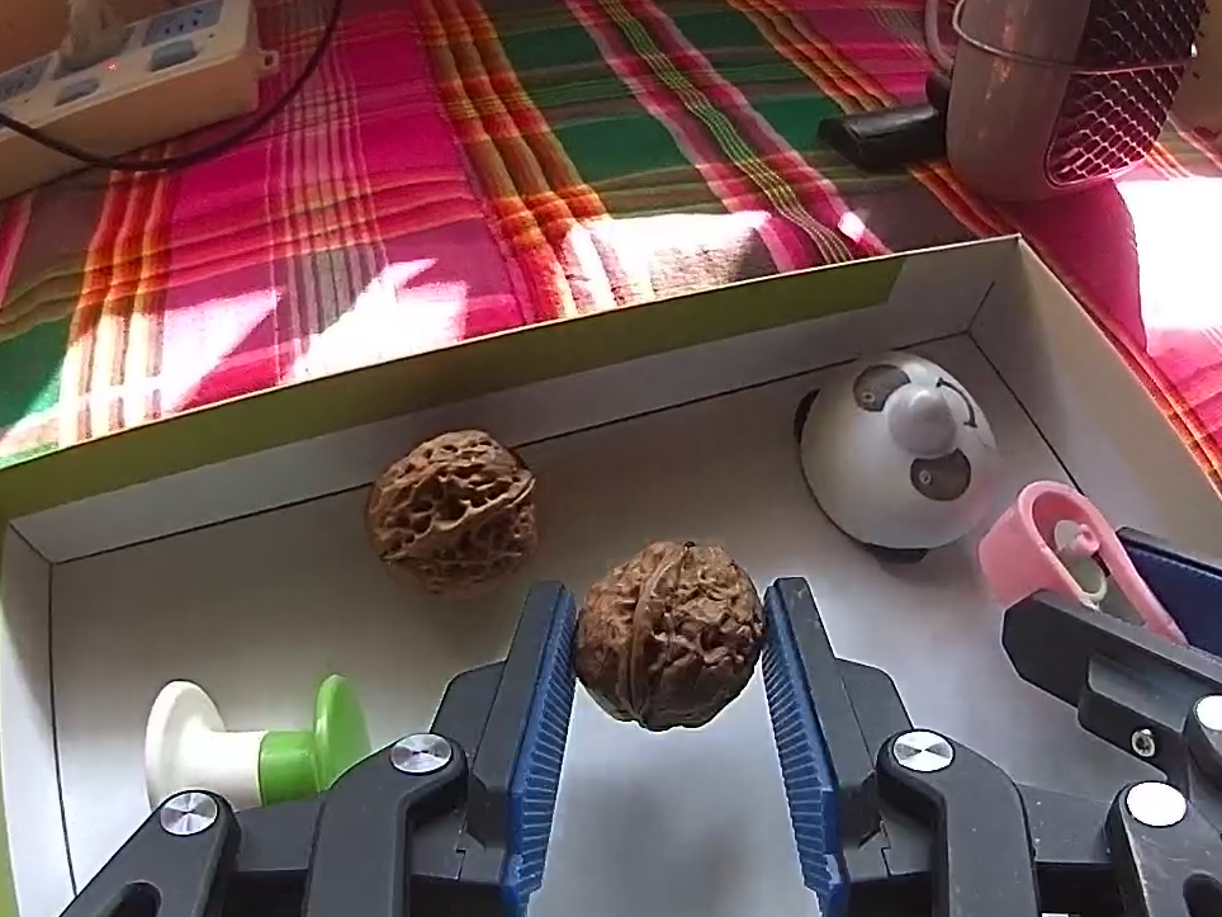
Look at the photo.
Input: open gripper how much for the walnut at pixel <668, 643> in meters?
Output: 0.029
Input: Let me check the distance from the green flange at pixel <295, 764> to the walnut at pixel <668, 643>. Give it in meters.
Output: 0.058
